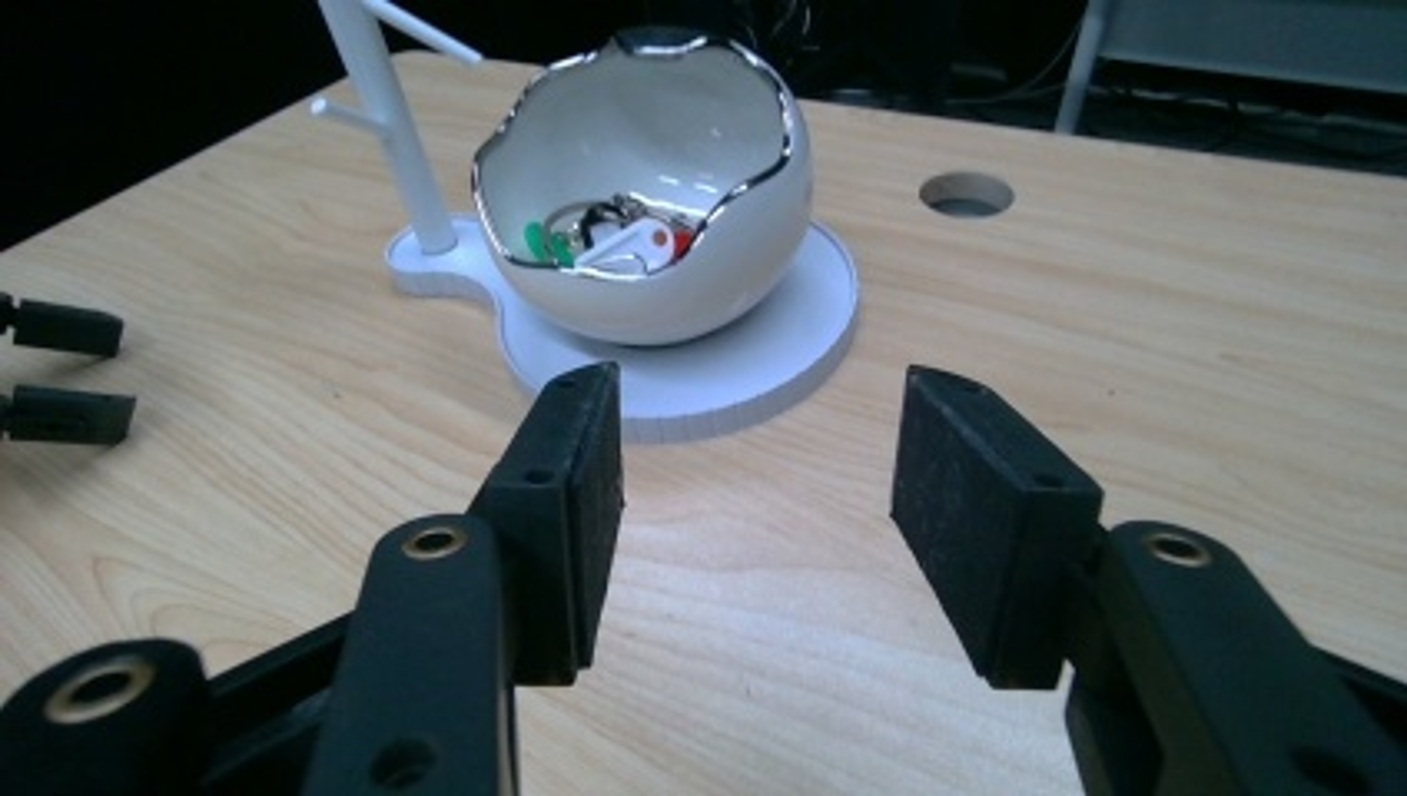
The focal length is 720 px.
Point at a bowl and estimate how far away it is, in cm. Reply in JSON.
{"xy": [642, 164], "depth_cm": 34.0}
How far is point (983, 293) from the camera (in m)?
0.333
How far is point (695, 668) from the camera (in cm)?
22.4
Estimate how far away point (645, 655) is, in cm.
22.8
